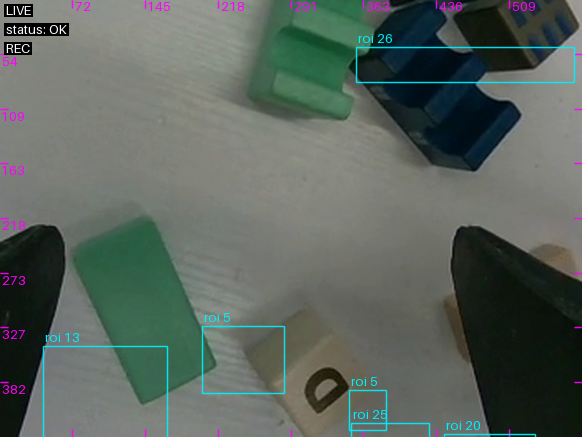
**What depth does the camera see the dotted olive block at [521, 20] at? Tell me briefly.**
0.241 m, roughly.

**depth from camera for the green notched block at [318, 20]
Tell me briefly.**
It's about 0.214 m away.

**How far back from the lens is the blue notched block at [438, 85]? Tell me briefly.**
It's 0.236 m away.

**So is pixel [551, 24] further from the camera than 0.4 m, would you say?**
No

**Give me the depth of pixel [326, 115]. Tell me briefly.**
Approximately 0.222 m.

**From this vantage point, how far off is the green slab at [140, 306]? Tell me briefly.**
0.225 m, roughly.

